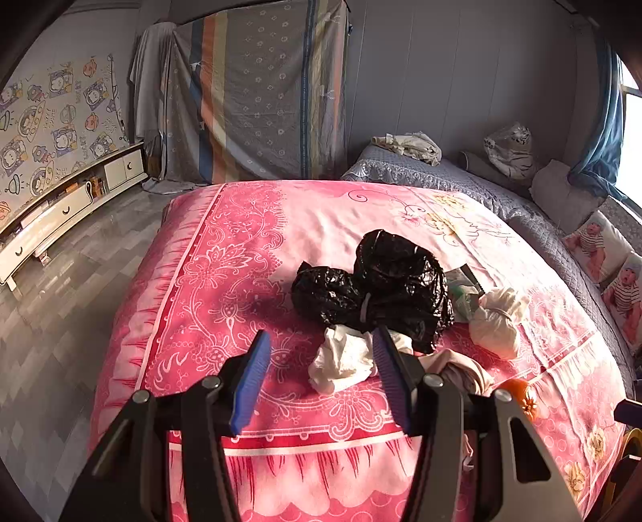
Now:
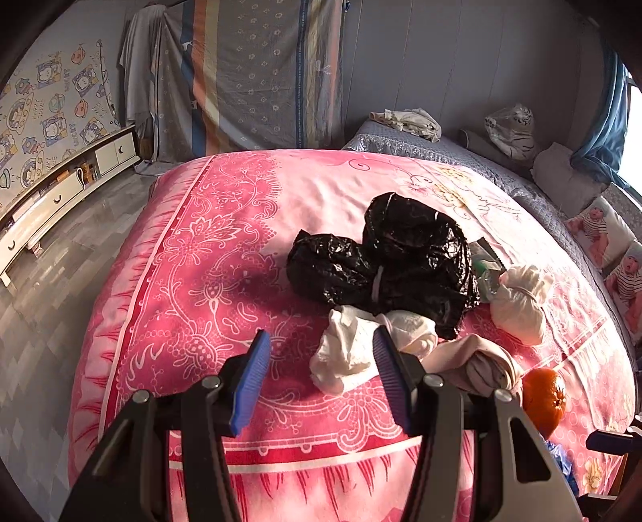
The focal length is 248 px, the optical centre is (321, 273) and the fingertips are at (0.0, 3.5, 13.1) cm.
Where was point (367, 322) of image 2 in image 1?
[355, 338]
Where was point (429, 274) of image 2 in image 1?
[407, 300]
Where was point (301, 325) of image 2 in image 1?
[303, 340]
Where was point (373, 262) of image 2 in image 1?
[362, 290]
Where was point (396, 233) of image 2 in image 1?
[381, 265]
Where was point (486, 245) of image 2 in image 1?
[467, 271]
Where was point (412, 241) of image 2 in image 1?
[395, 272]
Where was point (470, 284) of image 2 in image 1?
[444, 307]
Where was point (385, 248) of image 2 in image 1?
[372, 278]
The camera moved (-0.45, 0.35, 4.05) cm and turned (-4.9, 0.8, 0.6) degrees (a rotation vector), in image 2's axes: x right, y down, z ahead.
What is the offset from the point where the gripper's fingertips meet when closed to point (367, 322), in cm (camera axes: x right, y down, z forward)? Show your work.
In image 1: (355, 338)
Lens distortion: small
With the camera's turn undone = (355, 338) rotated by (4.9, -0.8, -0.6) degrees = (351, 315)
Parallax in x = 351 - 367 = -16 px
Pixels from centre = 351 - 321 = 30 px
Depth = (focal length * move right - pixels from centre * move ahead) / parallax = (248 * (-0.45) - 30 * 4.05) / (-16) = (-111.6 - 121.5) / (-16) = -233.1 / (-16) = 14.6 cm
Right of the camera = (x - centre x) * depth / focal length = (367 - 321) * 14.6 / 248 = 2.7 cm
Down from the camera = (y - centre y) * depth / focal length = (322 - 273) * 14.6 / 248 = 2.9 cm
From the fingertips = (right, down, depth) - fingertips = (2.7, 2.9, 14.6) - (0.0, 3.5, 13.1) = (2.7, -0.6, 1.5) cm
Between the fingers? no
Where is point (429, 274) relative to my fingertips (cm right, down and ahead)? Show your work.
In image 1: (407, 300)
Lens distortion: too large to triangulate
Depth ≈ 15.6 cm
Right of the camera ≈ 7.3 cm
Down from the camera ≈ 0.1 cm
From the fingertips = (right, down, depth) - fingertips = (7.3, 0.1, 15.6) - (0.0, 3.5, 13.1) = (7.3, -3.4, 2.5) cm
Between the fingers? no
